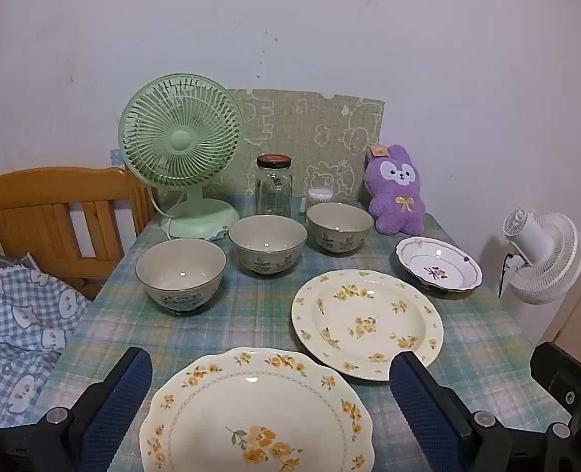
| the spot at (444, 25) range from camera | 22.9 in |
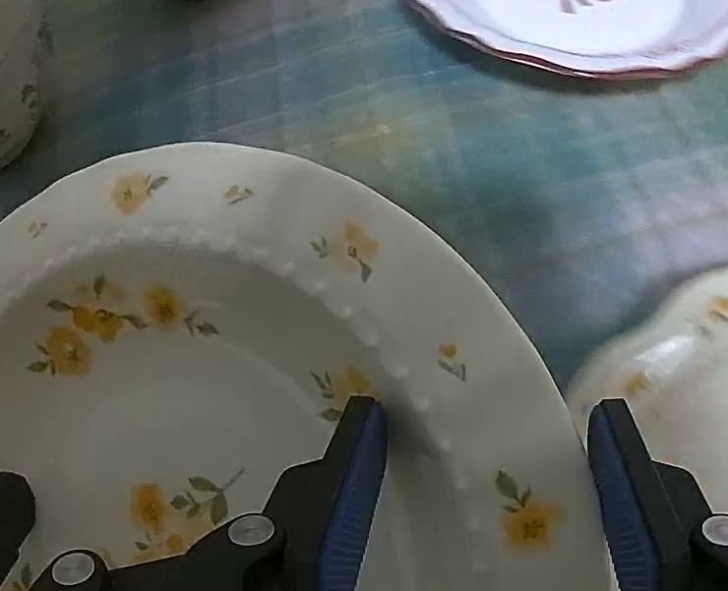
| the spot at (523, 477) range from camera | 4.2 in |
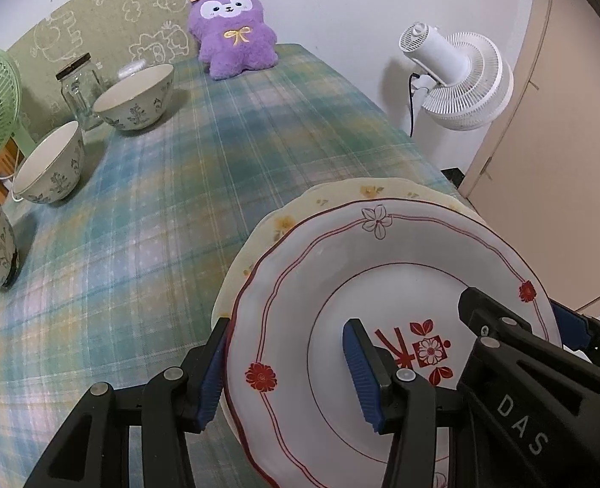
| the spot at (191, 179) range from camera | 9.3 in |
